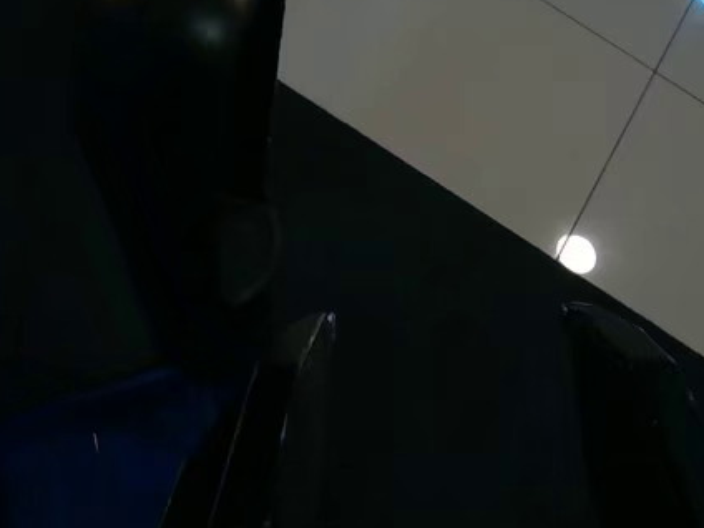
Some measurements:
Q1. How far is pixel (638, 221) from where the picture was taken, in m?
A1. 1.016 metres

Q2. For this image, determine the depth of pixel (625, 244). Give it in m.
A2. 0.996 metres

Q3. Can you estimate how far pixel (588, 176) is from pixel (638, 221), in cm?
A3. 10.3 centimetres

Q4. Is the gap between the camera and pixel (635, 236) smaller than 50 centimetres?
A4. no

